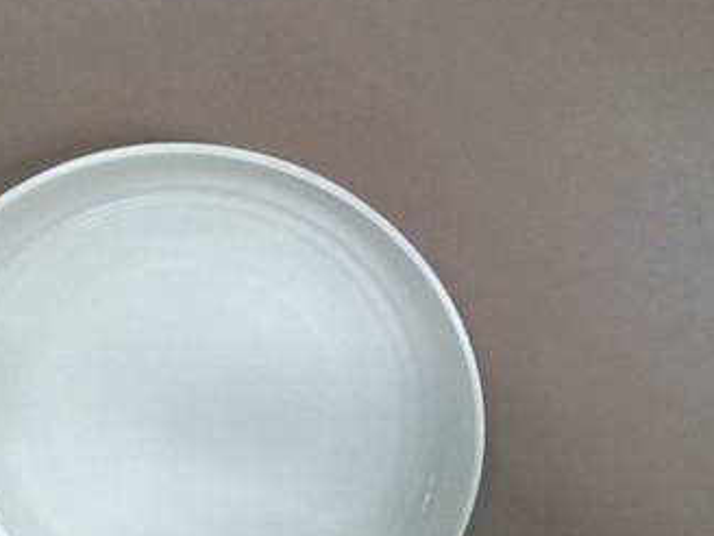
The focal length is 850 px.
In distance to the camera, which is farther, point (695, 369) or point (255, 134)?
point (695, 369)

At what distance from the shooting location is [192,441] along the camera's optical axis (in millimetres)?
287

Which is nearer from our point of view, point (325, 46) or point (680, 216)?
point (325, 46)

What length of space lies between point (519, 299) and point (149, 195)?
0.130 metres

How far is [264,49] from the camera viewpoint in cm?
27.5

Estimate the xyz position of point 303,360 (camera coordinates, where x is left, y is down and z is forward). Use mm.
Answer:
(19, 32, 287)

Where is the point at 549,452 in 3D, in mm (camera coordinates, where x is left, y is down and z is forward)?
(-69, 67, 311)

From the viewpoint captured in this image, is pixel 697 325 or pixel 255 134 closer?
pixel 255 134

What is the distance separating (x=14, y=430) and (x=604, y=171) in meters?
0.219

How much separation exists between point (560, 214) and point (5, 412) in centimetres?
20.1

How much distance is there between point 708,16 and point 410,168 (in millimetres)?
104

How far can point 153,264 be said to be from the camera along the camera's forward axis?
273 millimetres

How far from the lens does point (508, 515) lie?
31.3 cm

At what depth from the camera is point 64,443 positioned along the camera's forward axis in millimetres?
280

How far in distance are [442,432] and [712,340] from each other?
103 mm

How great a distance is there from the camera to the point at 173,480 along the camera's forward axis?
28.8 cm

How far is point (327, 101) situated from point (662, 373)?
152 mm

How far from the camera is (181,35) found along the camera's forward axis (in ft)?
0.886

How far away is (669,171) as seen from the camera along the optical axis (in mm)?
300

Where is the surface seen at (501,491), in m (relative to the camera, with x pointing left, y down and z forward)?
(-0.052, 0.082, 0.311)

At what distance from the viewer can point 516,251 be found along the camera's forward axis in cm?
29.7
